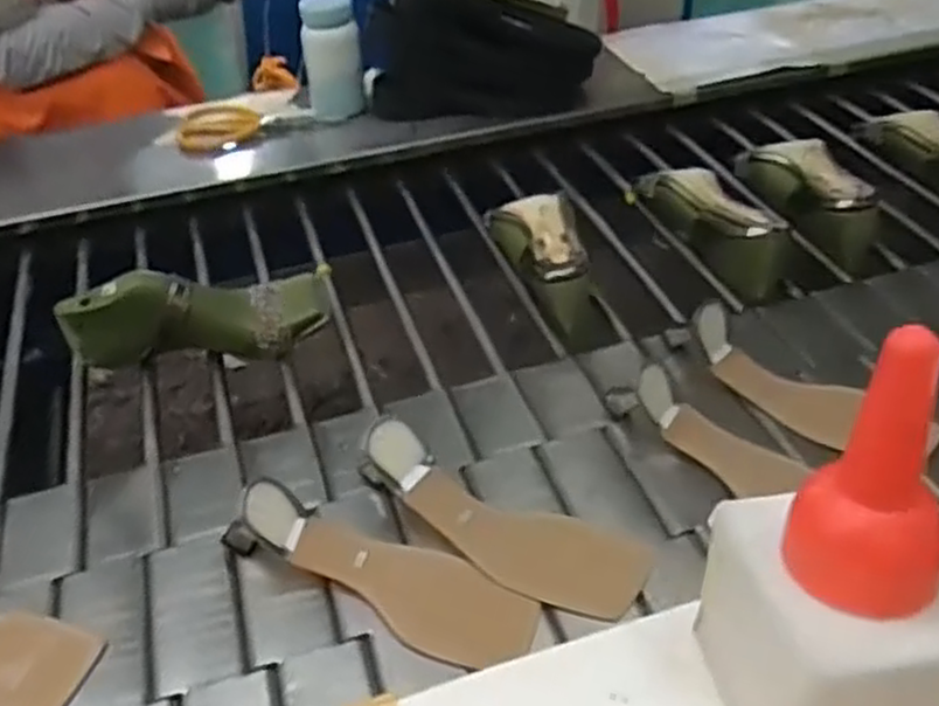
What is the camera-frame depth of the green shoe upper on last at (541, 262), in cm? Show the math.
Edge pixels: (522, 198), (575, 351)
Physical size across the line of sight ≈ 16.5 cm
Size in the image = √((575 − 522)² + (351 − 198)²) = 162 px
Focal length ≈ 870 px
Depth = focal length × physical size ÷ size in the image = 870 × 16.5 ÷ 162 = 88.6 cm
